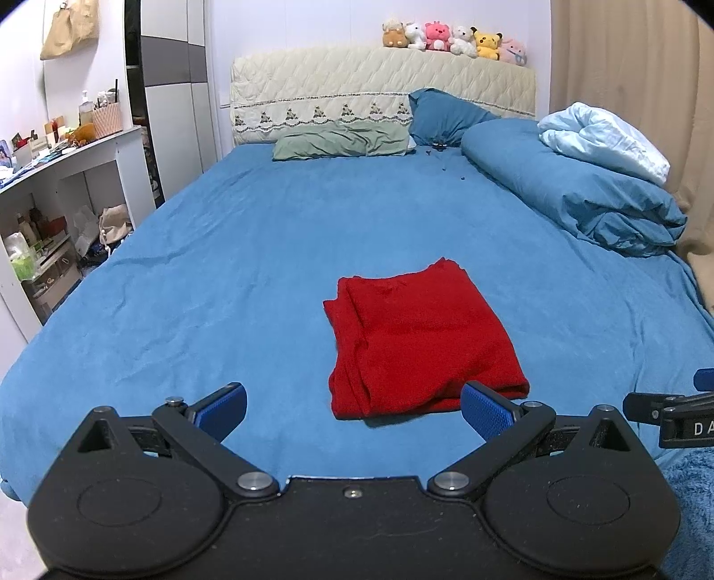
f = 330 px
which nearer point (355, 259) vs point (208, 197):
point (355, 259)
point (172, 84)/point (321, 277) closer to camera:
point (321, 277)
depth reading for point (484, 344) (cm):
29.5
depth reading for point (364, 519) (cm):
5.1
point (367, 127) depth (cm):
138.9
Euclidean distance point (355, 259) to point (484, 344) (cm):
36.7
